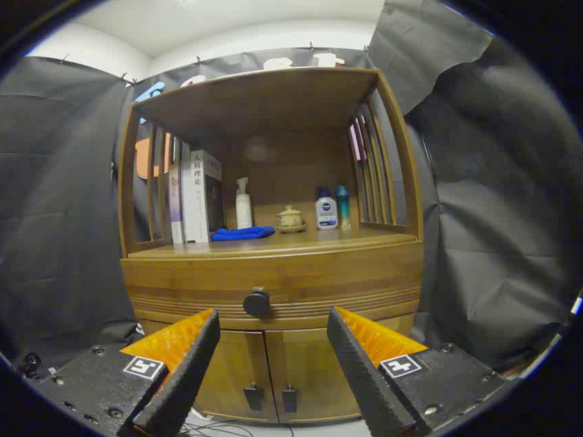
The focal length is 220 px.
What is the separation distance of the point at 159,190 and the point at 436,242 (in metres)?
1.08

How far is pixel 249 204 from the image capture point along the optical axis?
643 millimetres

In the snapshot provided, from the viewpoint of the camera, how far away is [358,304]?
31.1 centimetres

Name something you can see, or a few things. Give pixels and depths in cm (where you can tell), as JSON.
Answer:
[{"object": "knob", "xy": [257, 303], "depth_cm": 28.0}, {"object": "brown wooden cabinet", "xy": [273, 277], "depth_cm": 31.6}, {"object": "bench", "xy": [310, 239]}, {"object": "wooden counter", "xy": [270, 241]}]

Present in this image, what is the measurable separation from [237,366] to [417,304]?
0.36 m

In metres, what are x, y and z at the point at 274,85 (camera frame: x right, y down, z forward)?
(-0.029, -0.322, 0.378)

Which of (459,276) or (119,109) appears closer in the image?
(459,276)

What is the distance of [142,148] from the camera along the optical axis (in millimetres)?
990

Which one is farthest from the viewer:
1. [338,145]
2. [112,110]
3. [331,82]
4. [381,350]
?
[112,110]

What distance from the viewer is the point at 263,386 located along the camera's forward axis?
0.31 metres

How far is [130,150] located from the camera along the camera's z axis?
35.8 cm

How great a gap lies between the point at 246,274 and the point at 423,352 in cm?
28.3

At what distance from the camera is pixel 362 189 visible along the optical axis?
61.5 cm

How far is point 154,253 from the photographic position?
0.35m

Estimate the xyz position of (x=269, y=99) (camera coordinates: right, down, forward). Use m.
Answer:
(-0.046, -0.321, 0.439)

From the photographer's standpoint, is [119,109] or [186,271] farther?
[119,109]

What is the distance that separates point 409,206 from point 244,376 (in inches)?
18.91

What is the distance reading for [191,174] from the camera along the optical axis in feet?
1.70
